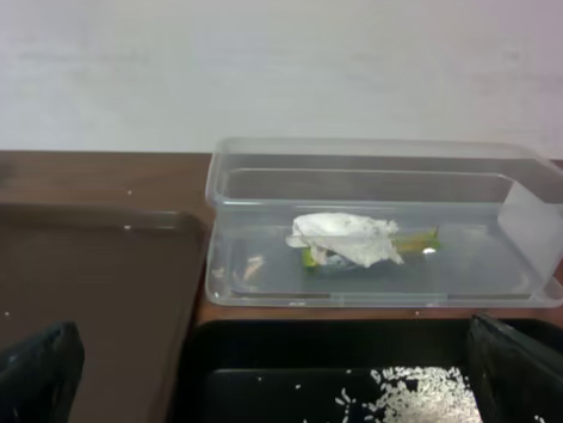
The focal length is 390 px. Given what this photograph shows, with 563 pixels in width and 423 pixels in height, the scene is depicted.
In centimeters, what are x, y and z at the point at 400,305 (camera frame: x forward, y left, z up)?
(34.4, -10.4, -8.2)

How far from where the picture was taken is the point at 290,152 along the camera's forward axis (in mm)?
412

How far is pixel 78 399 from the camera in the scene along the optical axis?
0.25m

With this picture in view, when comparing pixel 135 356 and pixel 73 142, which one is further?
pixel 73 142

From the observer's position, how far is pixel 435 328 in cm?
27.9

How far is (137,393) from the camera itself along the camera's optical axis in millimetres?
257

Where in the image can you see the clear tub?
[532, 210]

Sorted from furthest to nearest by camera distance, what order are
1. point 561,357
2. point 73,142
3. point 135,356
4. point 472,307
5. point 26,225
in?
point 73,142, point 26,225, point 472,307, point 135,356, point 561,357

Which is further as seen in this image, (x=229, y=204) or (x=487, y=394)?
(x=229, y=204)

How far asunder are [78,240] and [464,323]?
1.200 feet

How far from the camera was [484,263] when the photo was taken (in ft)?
1.32

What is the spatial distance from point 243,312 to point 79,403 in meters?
0.14

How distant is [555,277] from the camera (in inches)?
15.66

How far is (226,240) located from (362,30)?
0.34 metres

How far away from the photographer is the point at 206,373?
0.891 ft

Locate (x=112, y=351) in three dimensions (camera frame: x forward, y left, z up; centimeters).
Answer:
(28.4, 12.7, -10.5)

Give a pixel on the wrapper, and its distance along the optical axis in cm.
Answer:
[346,238], 35.4 cm

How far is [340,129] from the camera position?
1.956 feet

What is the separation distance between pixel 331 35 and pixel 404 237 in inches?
12.47
